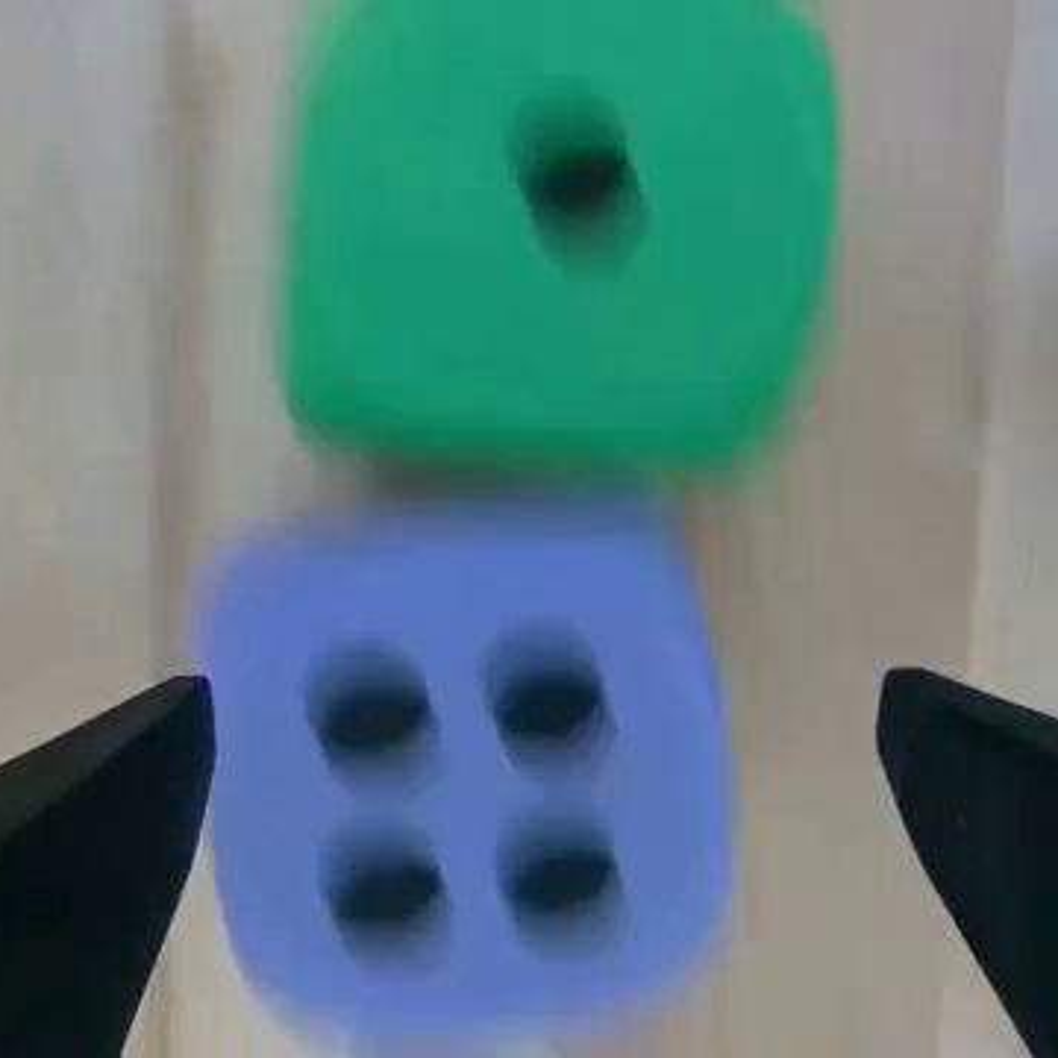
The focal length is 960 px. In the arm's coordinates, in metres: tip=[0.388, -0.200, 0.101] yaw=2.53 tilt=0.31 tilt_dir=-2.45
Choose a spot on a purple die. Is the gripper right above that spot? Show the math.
Purple die: at (465, 768)
Where the gripper would land: (523, 675)
Gap right in the picture ≈ -0.008 m
Gap up in the picture ≈ -0.013 m
Picture right, in the arm's axes = (cos(yaw), sin(yaw)) = (cos(2.53), sin(2.53)) = (-0.819, 0.574)
Picture up, in the arm's axes = (-sin(yaw), cos(yaw)) = (-0.574, -0.819)
Move = gap right · picture right + gap up · picture up = -0.008 · (-0.819, 0.574) + (-0.013) · (-0.574, -0.819) = (0.014, 0.006) m
Target = tip + move = (0.388, -0.200) + (0.014, 0.006) = (0.402, -0.194) m
Length of the move = √(0.014² + 0.006²) = 0.015 m
Lined up (within 0.02 m)? 0.015 < 0.02, so yes
